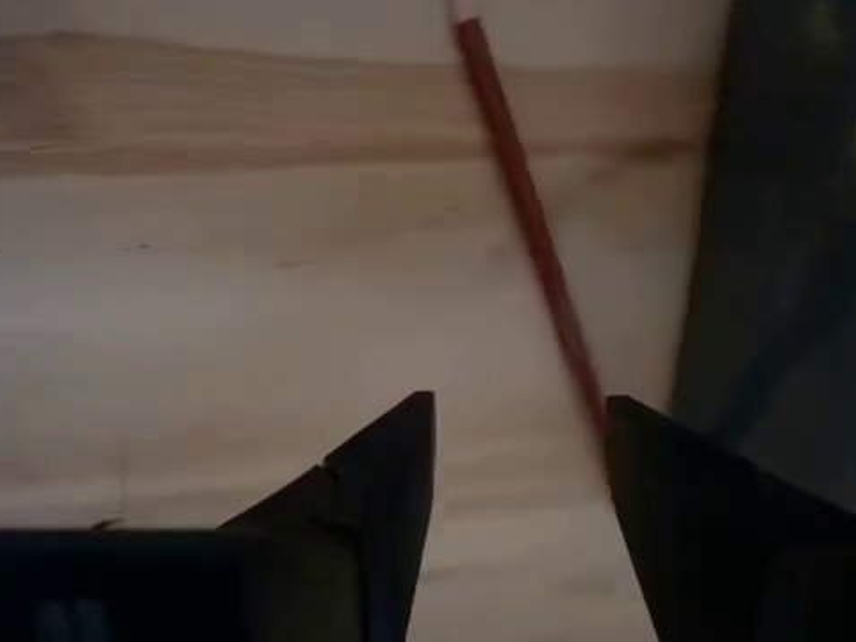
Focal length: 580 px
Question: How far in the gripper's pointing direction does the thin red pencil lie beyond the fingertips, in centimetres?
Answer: Looking down the gripper's axis, the fingertips are behind the thin red pencil by 7.4 cm.

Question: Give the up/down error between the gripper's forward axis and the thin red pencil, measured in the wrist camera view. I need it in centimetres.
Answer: From the hand camera's perspective, the thin red pencil is offset from the gripper centerline by 6.6 cm up.

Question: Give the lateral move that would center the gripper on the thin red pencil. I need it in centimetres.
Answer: In the left-right direction, the thin red pencil is displaced from the claw by 0.9 cm to the left.

